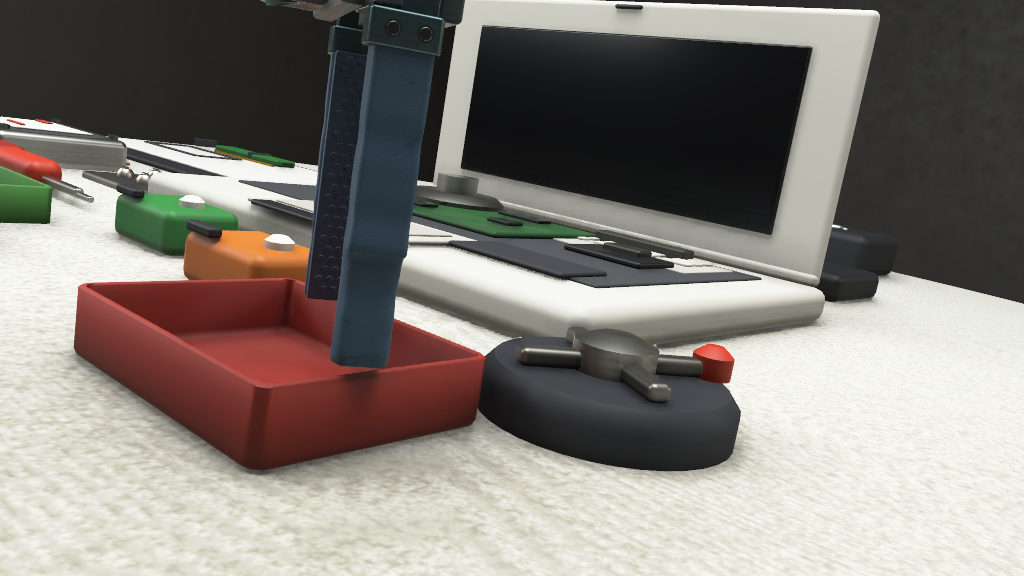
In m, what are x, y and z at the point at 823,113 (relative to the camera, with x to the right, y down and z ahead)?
(0.249, -0.140, 0.691)

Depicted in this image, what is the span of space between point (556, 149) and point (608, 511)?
0.627 meters

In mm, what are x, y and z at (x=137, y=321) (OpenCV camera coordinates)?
(-129, 12, 298)

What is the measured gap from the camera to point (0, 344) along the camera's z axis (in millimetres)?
333

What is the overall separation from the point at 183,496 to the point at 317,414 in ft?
0.154

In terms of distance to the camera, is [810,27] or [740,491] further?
[810,27]

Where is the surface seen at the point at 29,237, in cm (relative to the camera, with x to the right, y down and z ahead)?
(-29.7, -3.1, 53.2)

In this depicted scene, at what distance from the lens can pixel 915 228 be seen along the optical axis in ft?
9.438

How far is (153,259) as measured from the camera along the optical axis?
1.732 feet

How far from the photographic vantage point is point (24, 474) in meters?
0.234

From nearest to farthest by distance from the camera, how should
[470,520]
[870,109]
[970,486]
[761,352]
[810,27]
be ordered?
[470,520] → [970,486] → [761,352] → [810,27] → [870,109]

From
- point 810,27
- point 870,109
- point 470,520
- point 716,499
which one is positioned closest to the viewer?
point 470,520

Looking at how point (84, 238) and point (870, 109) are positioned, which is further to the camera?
point (870, 109)

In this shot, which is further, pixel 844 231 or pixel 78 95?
pixel 78 95

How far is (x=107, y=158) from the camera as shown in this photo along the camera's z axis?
2.980ft

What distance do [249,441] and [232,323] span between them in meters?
0.141

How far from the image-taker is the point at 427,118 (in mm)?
3925

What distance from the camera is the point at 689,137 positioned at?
76.7cm

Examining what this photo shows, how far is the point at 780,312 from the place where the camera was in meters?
0.634

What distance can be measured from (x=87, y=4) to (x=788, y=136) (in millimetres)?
2689

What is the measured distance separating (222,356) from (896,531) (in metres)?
0.263

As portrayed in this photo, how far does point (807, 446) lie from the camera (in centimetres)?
37.3

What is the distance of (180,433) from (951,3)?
121.65 inches
